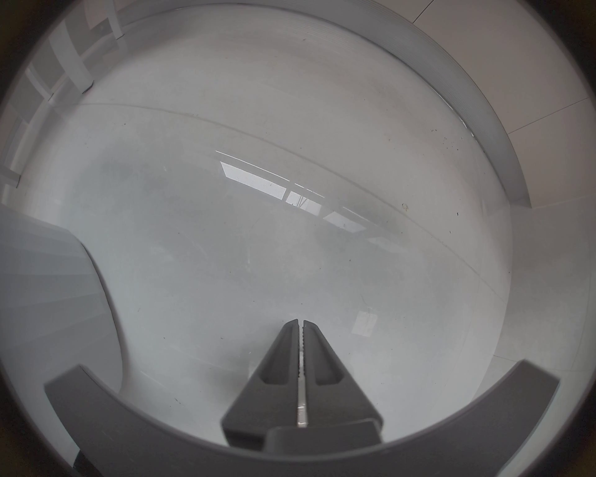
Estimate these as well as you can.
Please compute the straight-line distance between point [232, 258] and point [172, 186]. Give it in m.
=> Approximately 0.075 m
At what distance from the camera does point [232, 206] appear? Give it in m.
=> Approximately 0.113 m
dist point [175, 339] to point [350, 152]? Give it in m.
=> Approximately 0.224 m
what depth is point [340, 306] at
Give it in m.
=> Approximately 0.126 m
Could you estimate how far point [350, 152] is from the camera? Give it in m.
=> Approximately 0.143 m
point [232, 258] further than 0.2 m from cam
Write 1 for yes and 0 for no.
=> 0
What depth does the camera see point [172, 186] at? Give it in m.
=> Approximately 0.102 m
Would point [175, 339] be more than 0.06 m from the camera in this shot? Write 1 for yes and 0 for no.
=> 1
